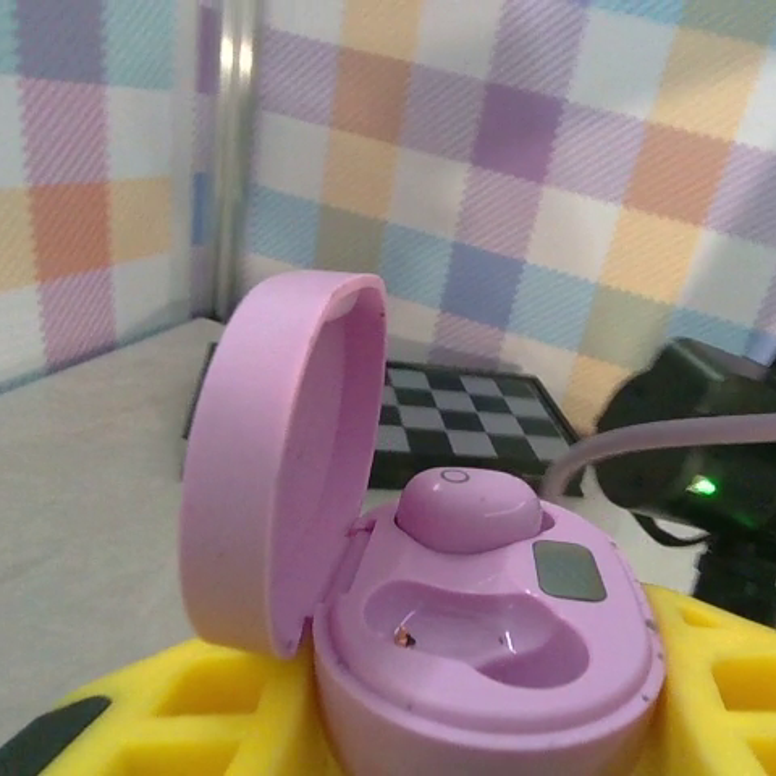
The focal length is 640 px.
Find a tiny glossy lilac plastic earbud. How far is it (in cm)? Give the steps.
Position in the image: (456, 510)
Endpoints: (398, 511), (540, 511)
Span in the image = 540 - 398 = 142 px
Actual span ≈ 2.0 cm
Depth = focal length × actual span / span in the image = 640 × 2.0 / 142 = 9.0 cm
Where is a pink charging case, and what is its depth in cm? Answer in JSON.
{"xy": [485, 642], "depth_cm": 6.9}
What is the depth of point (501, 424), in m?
0.624
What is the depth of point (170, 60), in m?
0.659
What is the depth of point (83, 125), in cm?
58.2
